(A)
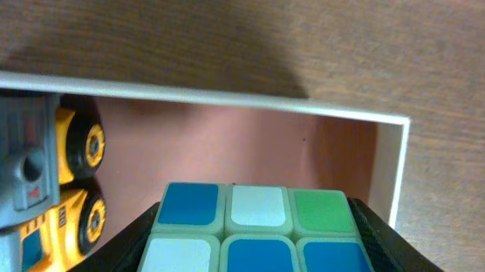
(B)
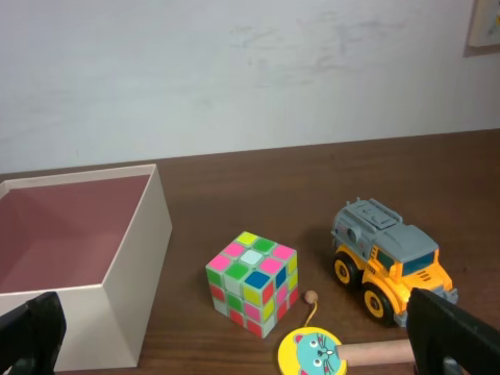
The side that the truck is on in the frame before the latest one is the left.
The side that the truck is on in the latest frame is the right.
